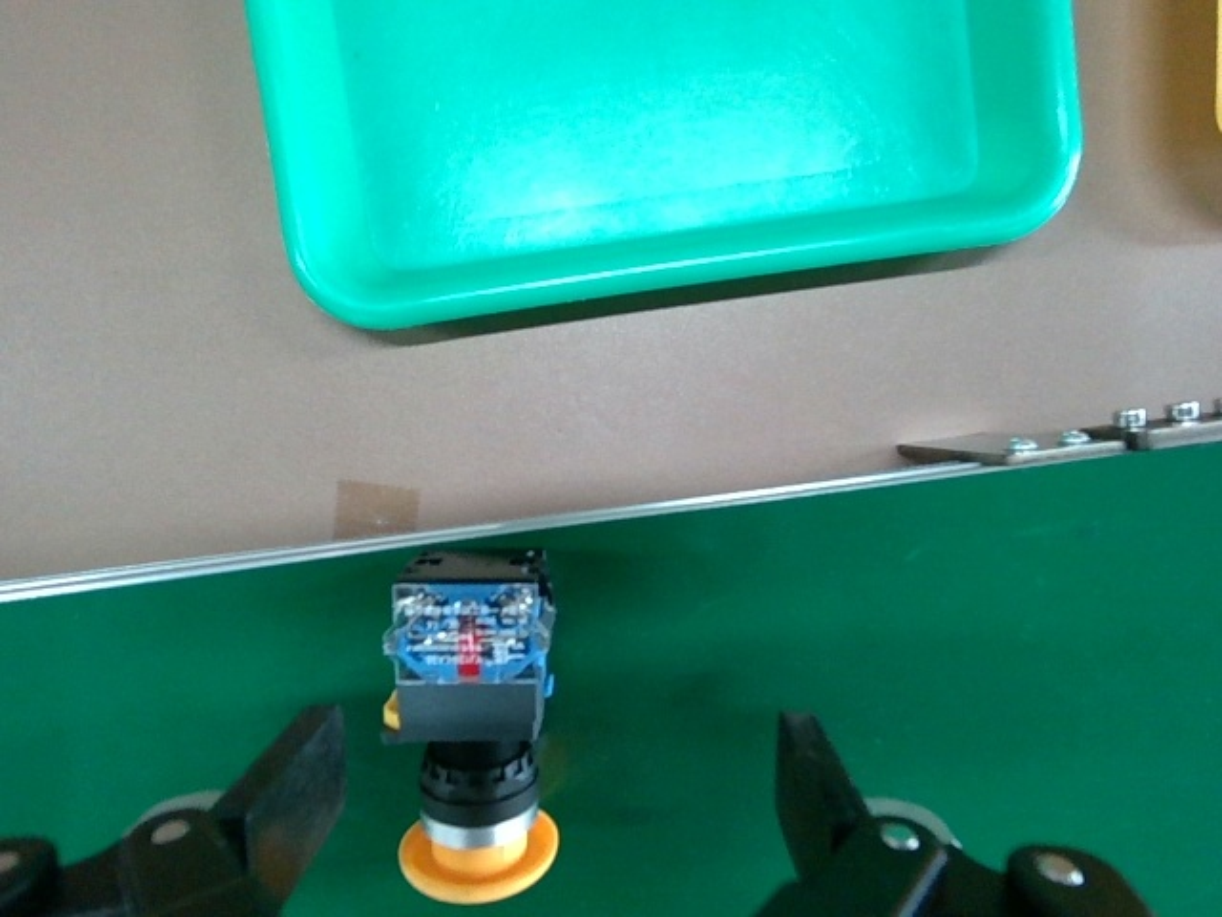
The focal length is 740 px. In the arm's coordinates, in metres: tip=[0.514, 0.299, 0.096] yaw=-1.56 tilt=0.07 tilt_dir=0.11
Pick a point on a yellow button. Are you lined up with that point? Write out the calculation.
Yellow button: at (470, 719)
Spot straight below the gripper: (575, 680)
Gap right in the picture ≈ -0.019 m
Gap up in the picture ≈ 0.007 m (measured in the arm's xy plane; from this camera angle, the point appears below the landing spot)
Picture right, in the arm's axes = (cos(yaw), sin(yaw)) = (cos(-1.56), sin(-1.56)) = (0.011, -1.000)
Picture up, in the arm's axes = (-sin(yaw), cos(yaw)) = (1.000, 0.011)
Move = gap right × picture right + gap up × picture up = -0.019 × (0.011, -1.000) + 0.007 × (1.000, 0.011) = (0.007, 0.019) m
Goal = tip + move = (0.514, 0.299) + (0.007, 0.019) = (0.521, 0.318) m
Length of the move = √(0.007² + 0.019²) = 0.02025 m
Lined up (within 0.02 m)? 0.02025 ≥ 0.02, so no
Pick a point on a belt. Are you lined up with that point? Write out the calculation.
Belt: at (919, 629)
Spot straight below the gripper: (575, 680)
Gap right in the picture ≈ 0.092 m
Gap up in the picture ≈ 0.012 m
Picture right, in the arm's axes = (cos(yaw), sin(yaw)) = (cos(-1.56), sin(-1.56)) = (0.011, -1.000)
Picture up, in the arm's axes = (-sin(yaw), cos(yaw)) = (1.000, 0.011)
Move = gap right × picture right + gap up × picture up = 0.092 × (0.011, -1.000) + 0.012 × (1.000, 0.011) = (0.013, -0.092) m
Goal = tip + move = (0.514, 0.299) + (0.013, -0.092) = (0.527, 0.207) m
Length of the move = √(0.013² + (-0.092)²) = 0.093 m
Lined up (within 0.02 m)? 0.093 ≥ 0.02, so no
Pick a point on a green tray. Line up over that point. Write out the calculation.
Green tray: at (669, 153)
Spot straight below the gripper: (575, 680)
Gap right in the picture ≈ 0.031 m
Gap up in the picture ≈ 0.161 m
Picture right, in the arm's axes = (cos(yaw), sin(yaw)) = (cos(-1.56), sin(-1.56)) = (0.011, -1.000)
Picture up, in the arm's axes = (-sin(yaw), cos(yaw)) = (1.000, 0.011)
Move = gap right × picture right + gap up × picture up = 0.031 × (0.011, -1.000) + 0.161 × (1.000, 0.011) = (0.161, -0.029) m
Goal = tip + move = (0.514, 0.299) + (0.161, -0.029) = (0.675, 0.270) m
Length of the move = √(0.161² + (-0.029)²) = 0.164 m
Lined up to begin with (within 0.02 m)? 0.164 ≥ 0.02, so no
